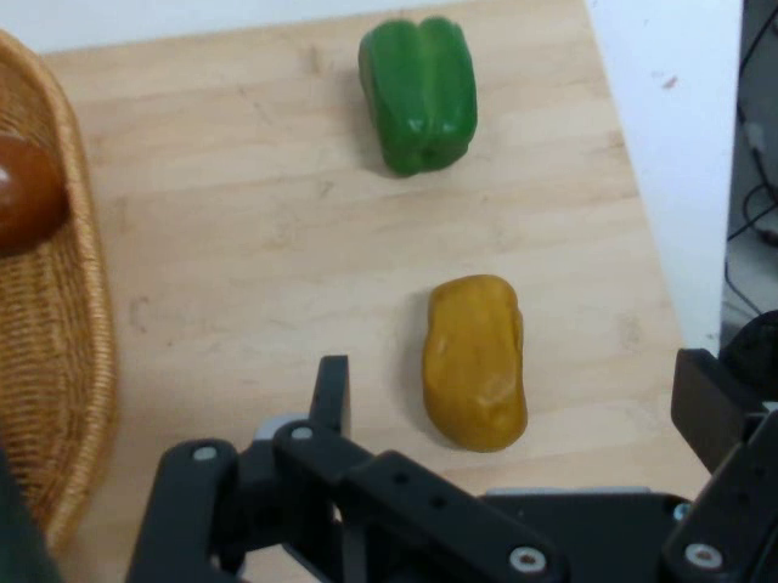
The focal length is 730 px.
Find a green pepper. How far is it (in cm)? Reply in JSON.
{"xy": [417, 79], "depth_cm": 41.6}
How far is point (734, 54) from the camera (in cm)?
51.0
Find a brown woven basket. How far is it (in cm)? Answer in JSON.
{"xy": [57, 397], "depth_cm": 40.5}
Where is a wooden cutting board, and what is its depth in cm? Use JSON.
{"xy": [269, 249], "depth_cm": 44.4}
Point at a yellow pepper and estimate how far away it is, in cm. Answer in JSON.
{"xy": [474, 388], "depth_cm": 36.4}
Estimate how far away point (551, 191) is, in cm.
45.9
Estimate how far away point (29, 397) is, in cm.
40.5
